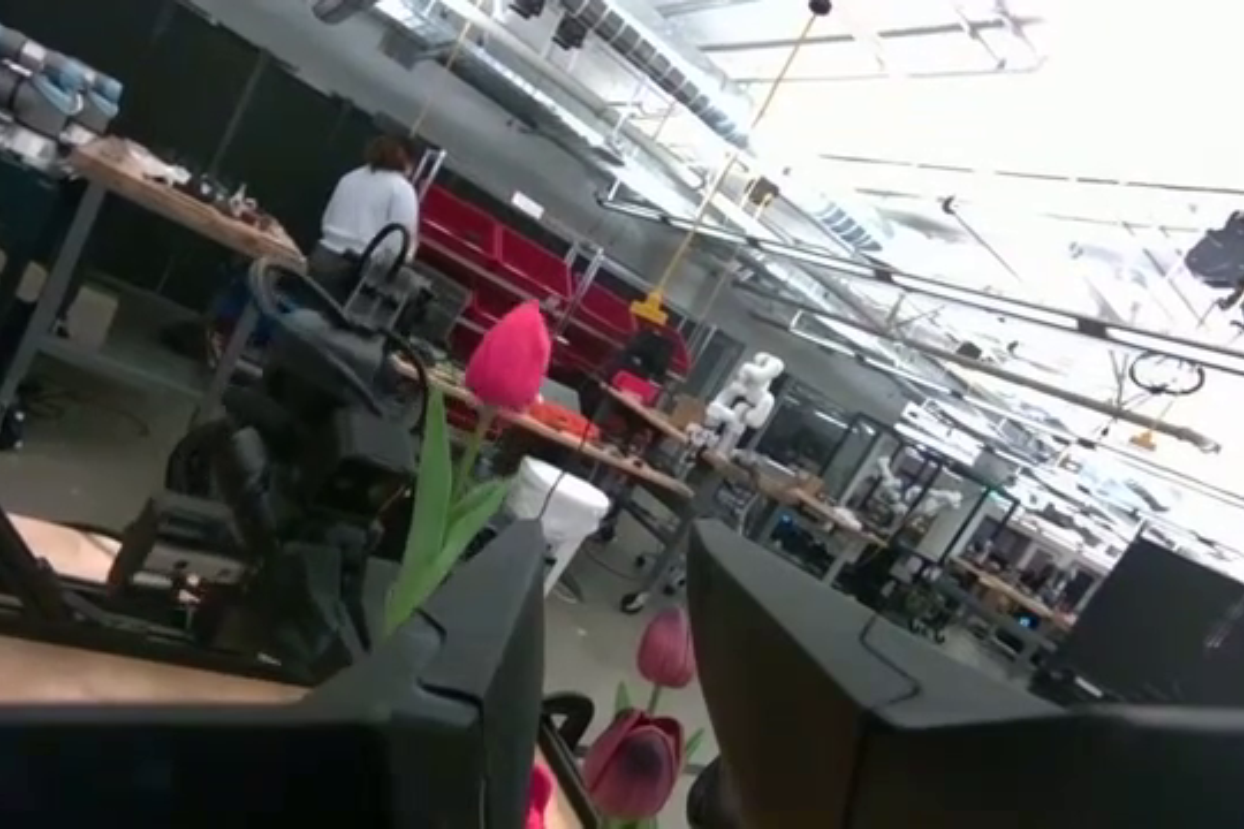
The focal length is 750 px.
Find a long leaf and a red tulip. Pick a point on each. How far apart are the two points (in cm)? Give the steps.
Long leaf: at (434, 475), depth ~ 37.9 cm
Red tulip: at (634, 761), depth ~ 28.1 cm
Offset across the image ~ 13.5 cm
Depth offset = 37.9 - 28.1 = 9.8 cm
Total distance = sqrt(offset across the image**2 + depth offset**2) = sqrt(13.5**2 + 9.8**2) = 16.7 cm
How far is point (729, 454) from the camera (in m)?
3.90
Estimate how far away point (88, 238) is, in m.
2.25
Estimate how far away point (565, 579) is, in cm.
388.1
